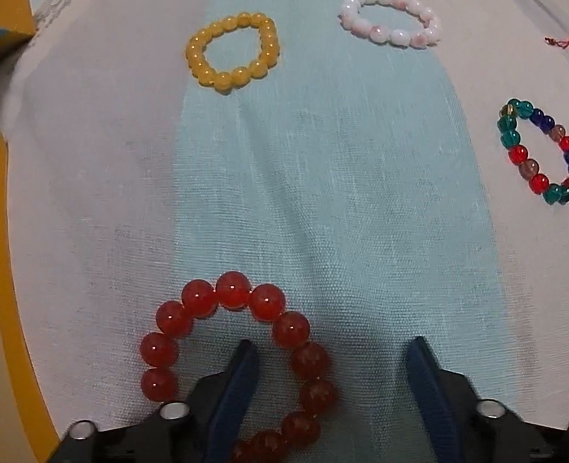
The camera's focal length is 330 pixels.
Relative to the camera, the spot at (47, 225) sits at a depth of 0.139 meters.
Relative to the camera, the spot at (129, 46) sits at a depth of 0.187 meters.
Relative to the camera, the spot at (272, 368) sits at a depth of 0.112 meters.
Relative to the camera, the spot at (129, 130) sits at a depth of 0.154 meters.
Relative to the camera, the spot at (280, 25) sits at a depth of 0.184 meters.
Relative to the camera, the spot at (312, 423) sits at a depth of 0.102 meters.
